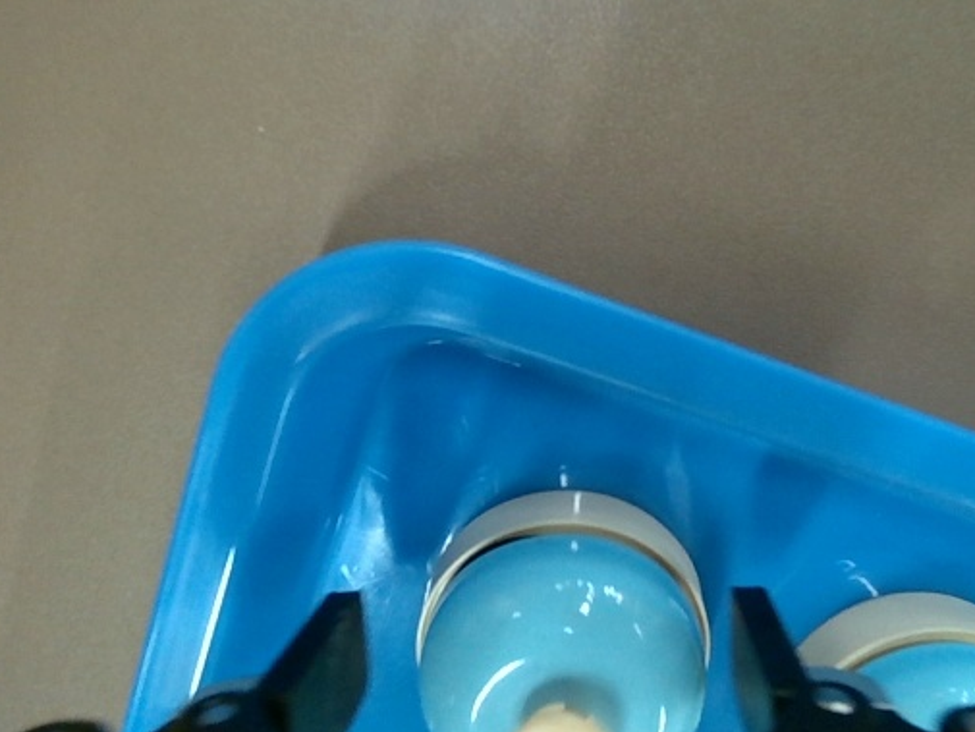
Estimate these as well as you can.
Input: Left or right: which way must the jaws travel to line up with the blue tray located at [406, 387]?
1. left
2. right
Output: 1
